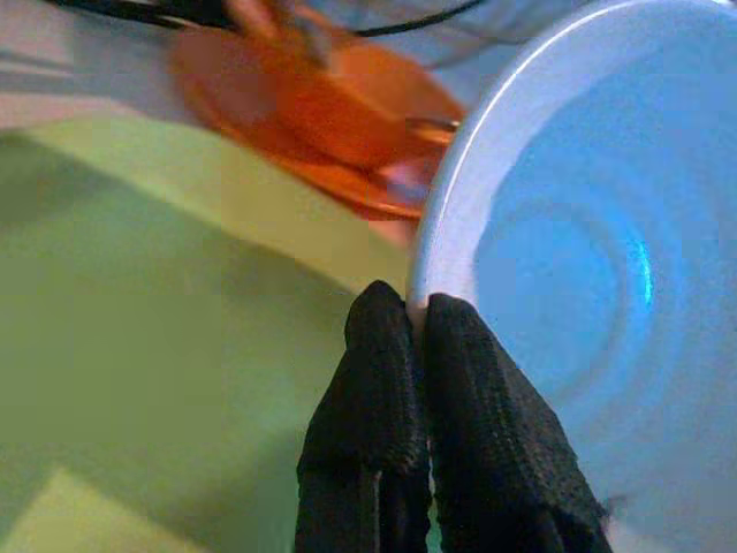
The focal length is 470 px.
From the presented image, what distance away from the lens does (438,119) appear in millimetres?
359

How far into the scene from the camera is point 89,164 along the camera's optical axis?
19.1cm

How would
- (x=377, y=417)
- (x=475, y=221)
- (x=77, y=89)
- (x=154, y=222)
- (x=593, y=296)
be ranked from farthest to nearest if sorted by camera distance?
(x=77, y=89) > (x=154, y=222) > (x=593, y=296) > (x=475, y=221) > (x=377, y=417)

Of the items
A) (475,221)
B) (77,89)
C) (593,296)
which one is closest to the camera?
(475,221)

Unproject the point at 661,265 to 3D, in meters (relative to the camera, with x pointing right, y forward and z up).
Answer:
(0.095, 0.153, 0.006)

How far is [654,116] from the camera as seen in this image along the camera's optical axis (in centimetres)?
13.4

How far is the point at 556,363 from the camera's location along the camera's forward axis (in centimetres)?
14.7

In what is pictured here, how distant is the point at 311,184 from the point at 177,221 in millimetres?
90

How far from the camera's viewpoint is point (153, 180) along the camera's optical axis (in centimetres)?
20.0

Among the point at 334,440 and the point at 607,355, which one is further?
the point at 607,355

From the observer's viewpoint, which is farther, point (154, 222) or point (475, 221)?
point (154, 222)

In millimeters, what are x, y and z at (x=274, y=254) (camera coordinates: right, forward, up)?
(-43, 200, 12)

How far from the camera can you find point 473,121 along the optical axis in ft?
0.277

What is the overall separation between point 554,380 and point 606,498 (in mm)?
37

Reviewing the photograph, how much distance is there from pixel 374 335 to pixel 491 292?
0.066 m

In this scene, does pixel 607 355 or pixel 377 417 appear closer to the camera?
pixel 377 417

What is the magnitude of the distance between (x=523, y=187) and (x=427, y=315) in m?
0.066

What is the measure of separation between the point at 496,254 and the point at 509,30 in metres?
0.392

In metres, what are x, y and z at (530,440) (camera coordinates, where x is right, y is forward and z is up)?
(0.020, 0.060, -0.020)

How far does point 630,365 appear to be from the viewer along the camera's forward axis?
153 mm

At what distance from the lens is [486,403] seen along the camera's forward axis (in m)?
0.064

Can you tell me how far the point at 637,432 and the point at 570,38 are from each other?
12.0 centimetres

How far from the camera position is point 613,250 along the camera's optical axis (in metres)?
0.150
